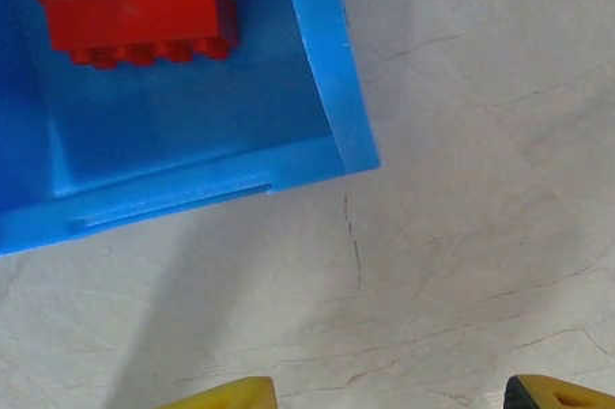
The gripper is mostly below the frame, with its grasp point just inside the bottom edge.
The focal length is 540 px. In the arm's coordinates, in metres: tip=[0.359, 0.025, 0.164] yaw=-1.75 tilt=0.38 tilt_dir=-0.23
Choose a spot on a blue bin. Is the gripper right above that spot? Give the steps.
Blue bin: at (70, 151)
Spot straight below the gripper: (383, 255)
Offset right in the image ~ -0.139 m
Offset up in the image ~ 0.049 m
Image right, in the arm's axes = (cos(yaw), sin(yaw)) = (cos(-1.75), sin(-1.75)) = (-0.178, -0.984)
Image up, in the arm's axes = (-sin(yaw), cos(yaw)) = (0.984, -0.178)
Move = offset right * image right + offset up * image up = -0.139 * (-0.178, -0.984) + 0.049 * (0.984, -0.178) = (0.073, 0.128) m
New position = tip + move = (0.359, 0.025) + (0.073, 0.128) = (0.432, 0.153) m
Length of the move = sqrt(0.073**2 + 0.128**2) = 0.147 m
Lined up (within 0.02 m)? 0.147 >= 0.02, so no
